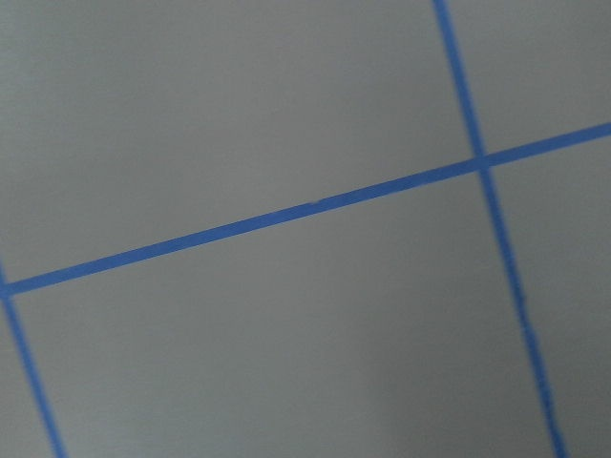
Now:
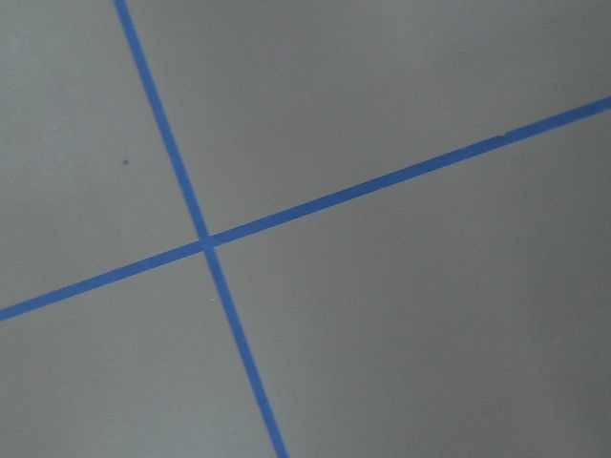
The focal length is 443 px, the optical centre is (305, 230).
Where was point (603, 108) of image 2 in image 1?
[423, 181]
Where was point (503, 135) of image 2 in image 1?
[318, 201]
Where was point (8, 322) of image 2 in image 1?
out of view
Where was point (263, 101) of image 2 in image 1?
[69, 145]
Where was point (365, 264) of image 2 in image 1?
[169, 325]
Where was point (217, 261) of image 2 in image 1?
[15, 310]
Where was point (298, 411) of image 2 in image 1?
out of view
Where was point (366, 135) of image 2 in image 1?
[176, 189]
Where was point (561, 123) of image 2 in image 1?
[379, 194]
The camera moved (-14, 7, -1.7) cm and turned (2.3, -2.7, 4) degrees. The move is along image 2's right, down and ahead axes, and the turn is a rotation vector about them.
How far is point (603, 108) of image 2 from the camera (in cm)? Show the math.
Match in image 1: (423, 181)
Lens distortion: small
Without the rotation = (423, 181) rotated by (-2.3, 2.7, -4) degrees = (442, 189)
Parallax in x = 442 - 603 = -161 px
Pixels from centre = 442 - 305 = 137 px
Depth = (focal length × move right - pixels from centre × move ahead) / parallax = (443 × (-14) - 137 × (-1.7)) / (-161) = (-6202 - (-232.9)) / (-161) = -5969.1 / (-161) = 37.1 cm
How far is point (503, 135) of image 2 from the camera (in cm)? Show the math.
Match in image 1: (318, 201)
Lens distortion: small
Without the rotation = (318, 201) rotated by (-2.3, 2.7, -4) degrees = (337, 217)
Parallax in x = 337 - 503 = -166 px
Pixels from centre = 337 - 305 = 32 px
Depth = (focal length × move right - pixels from centre × move ahead) / parallax = (443 × (-14) - 32 × (-1.7)) / (-166) = (-6202 - (-54.4)) / (-166) = -6147.6 / (-166) = 37.0 cm
